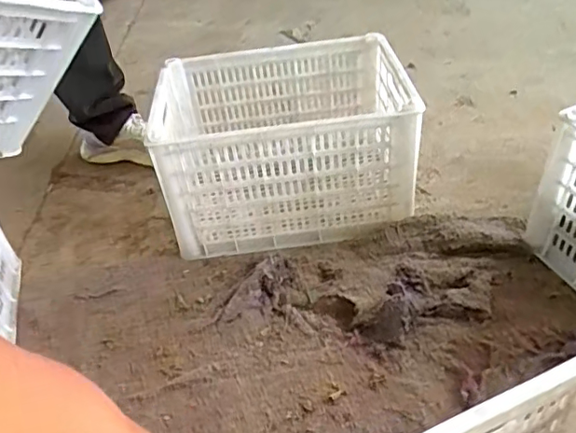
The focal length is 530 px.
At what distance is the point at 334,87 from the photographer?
3.857 feet

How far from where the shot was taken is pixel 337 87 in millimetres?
1177

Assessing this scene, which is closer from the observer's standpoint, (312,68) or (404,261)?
(404,261)

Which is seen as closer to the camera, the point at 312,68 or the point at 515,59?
the point at 312,68

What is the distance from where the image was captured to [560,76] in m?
1.435

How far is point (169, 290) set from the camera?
96.2cm

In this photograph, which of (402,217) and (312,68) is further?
(312,68)

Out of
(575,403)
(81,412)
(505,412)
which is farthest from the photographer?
(575,403)

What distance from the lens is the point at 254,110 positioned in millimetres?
1179

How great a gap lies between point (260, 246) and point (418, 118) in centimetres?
38.7

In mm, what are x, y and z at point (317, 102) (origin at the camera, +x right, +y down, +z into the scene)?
(66, -258, 1197)

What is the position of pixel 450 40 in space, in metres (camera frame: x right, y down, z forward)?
(0.502, -0.542, 1.637)

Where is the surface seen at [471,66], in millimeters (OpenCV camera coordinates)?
(523, -427, 1513)

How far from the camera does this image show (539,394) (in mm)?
495

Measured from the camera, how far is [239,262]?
992 millimetres

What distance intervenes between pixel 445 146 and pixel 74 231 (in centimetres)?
84.5

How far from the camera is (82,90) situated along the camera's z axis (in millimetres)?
1080

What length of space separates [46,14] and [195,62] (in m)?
0.500

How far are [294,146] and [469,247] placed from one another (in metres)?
0.371

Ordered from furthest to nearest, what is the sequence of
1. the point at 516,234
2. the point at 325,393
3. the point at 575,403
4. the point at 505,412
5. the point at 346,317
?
the point at 516,234
the point at 346,317
the point at 325,393
the point at 575,403
the point at 505,412

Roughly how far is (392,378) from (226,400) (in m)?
0.252

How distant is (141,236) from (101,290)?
0.526ft

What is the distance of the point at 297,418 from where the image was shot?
0.767 m
